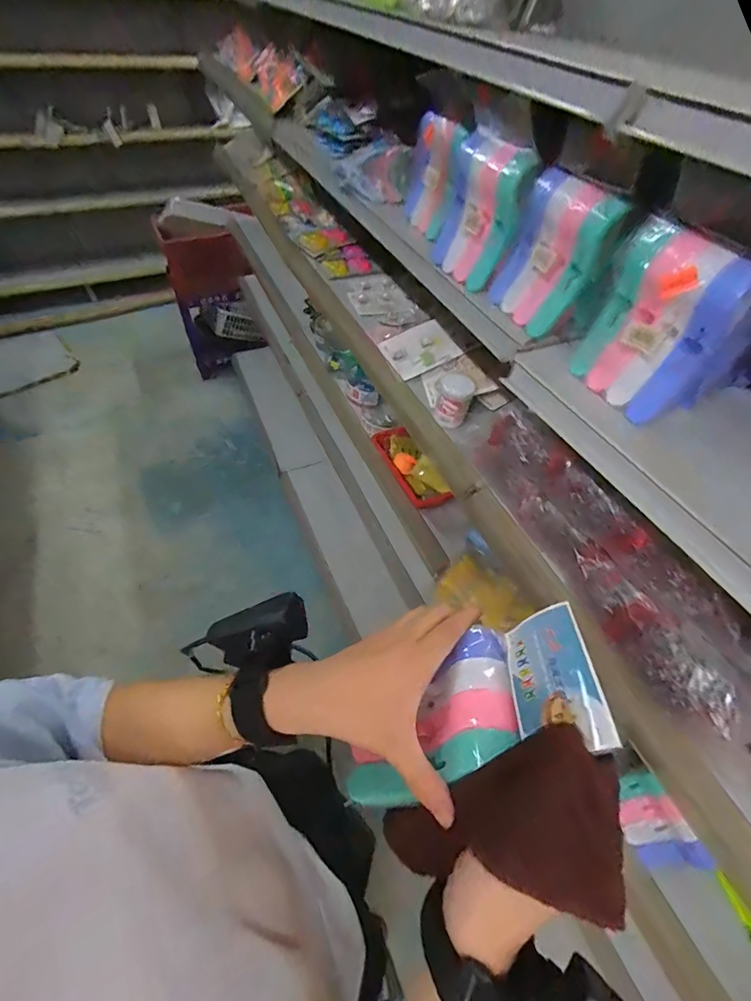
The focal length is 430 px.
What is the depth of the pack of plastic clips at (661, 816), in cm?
55.9
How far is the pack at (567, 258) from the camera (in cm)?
43.6
